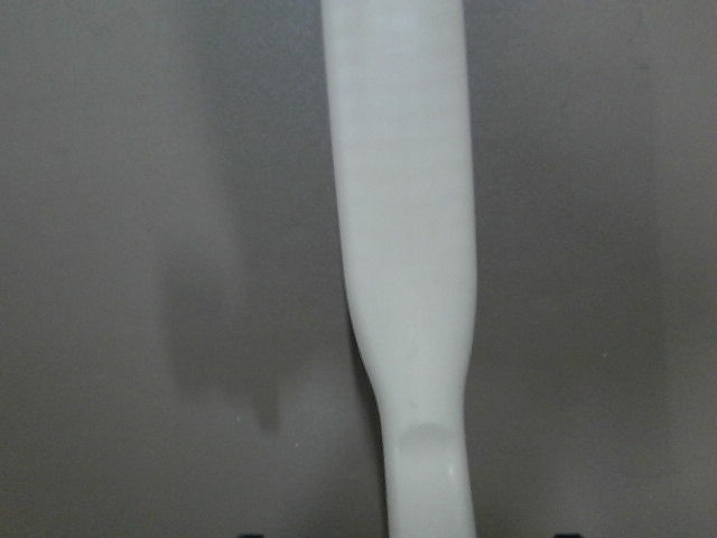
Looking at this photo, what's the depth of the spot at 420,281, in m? The camera is 0.155 m from the spot at 420,281.
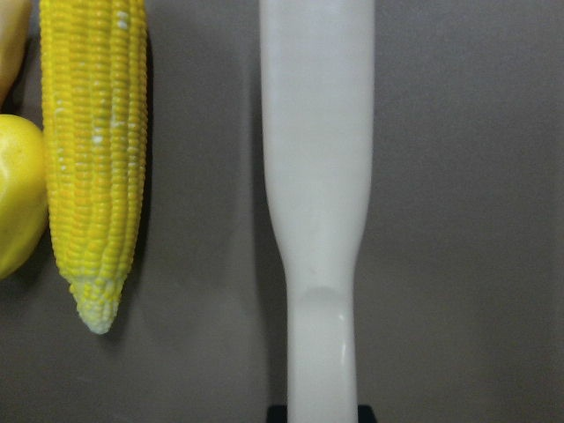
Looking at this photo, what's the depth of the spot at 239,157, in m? The camera is 0.228 m from the spot at 239,157.
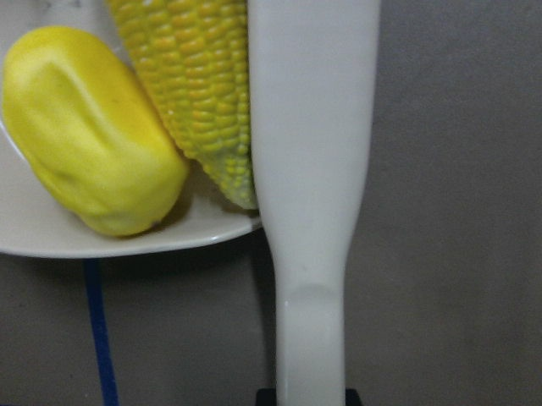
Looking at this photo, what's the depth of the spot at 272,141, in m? The camera is 0.130 m from the spot at 272,141.
